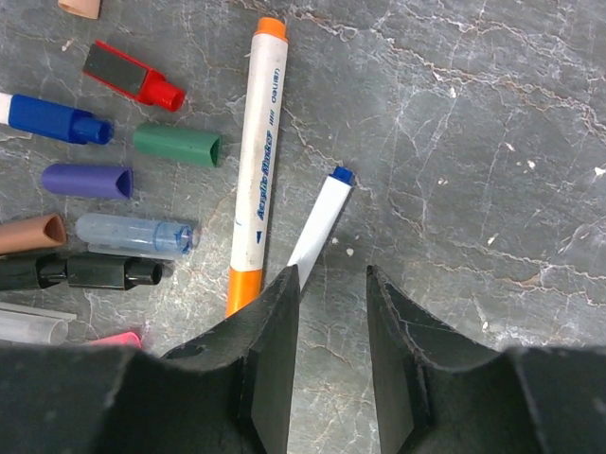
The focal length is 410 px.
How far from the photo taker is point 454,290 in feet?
0.522

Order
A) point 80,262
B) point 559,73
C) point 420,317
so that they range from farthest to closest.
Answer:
point 80,262 → point 559,73 → point 420,317

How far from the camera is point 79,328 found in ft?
0.592

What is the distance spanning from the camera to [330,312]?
0.166 m

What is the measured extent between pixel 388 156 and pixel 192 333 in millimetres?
108

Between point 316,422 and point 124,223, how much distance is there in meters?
0.113

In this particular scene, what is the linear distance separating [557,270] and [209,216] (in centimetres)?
14.0

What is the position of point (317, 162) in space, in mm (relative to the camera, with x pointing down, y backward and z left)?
(-25, -159, -6)

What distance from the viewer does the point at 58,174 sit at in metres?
0.163

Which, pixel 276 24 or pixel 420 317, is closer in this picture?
pixel 420 317

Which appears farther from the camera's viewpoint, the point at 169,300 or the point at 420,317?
the point at 169,300

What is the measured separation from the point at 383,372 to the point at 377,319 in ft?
0.057

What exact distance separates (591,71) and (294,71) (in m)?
0.111

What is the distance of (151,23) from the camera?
0.527ft

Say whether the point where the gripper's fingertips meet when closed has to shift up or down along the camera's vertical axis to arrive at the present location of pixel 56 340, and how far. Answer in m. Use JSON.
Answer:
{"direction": "down", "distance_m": 0.030}

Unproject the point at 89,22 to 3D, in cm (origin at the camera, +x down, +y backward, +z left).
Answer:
(-7.9, -16.4, 8.2)

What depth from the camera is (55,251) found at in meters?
0.176

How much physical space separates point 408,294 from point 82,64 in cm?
15.7

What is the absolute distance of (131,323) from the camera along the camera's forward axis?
0.177m

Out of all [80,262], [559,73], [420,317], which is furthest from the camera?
[80,262]

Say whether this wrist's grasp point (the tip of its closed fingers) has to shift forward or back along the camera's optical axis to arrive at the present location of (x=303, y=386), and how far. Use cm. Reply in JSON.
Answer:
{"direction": "forward", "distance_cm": 2.2}

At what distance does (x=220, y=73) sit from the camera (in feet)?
0.524

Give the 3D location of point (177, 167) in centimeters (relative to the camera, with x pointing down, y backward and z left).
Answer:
(-2.3, -16.7, 4.9)

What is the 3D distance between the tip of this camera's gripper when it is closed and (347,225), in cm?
2.2

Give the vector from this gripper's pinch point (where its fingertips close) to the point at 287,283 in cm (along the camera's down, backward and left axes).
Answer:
(-0.1, 2.8, 1.5)

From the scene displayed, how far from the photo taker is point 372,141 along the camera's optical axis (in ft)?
0.511

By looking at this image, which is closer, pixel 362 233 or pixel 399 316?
pixel 399 316
